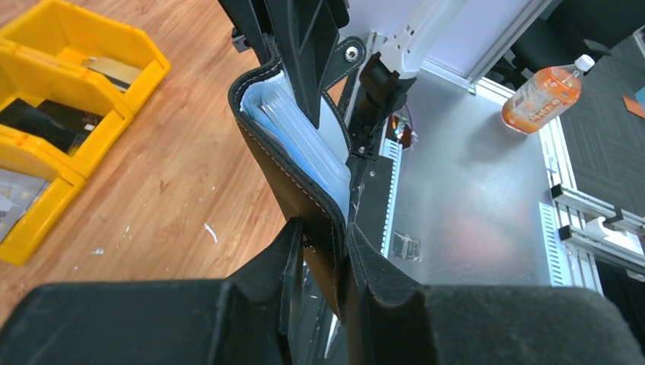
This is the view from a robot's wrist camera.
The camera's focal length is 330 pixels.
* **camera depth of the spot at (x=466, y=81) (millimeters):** 861
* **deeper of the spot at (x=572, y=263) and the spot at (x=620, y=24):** spot at (x=620, y=24)
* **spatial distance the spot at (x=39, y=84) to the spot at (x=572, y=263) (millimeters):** 965
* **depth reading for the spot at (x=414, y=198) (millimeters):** 611
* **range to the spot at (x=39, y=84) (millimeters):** 453
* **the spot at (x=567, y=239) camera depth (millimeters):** 671
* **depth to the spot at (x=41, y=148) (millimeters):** 377
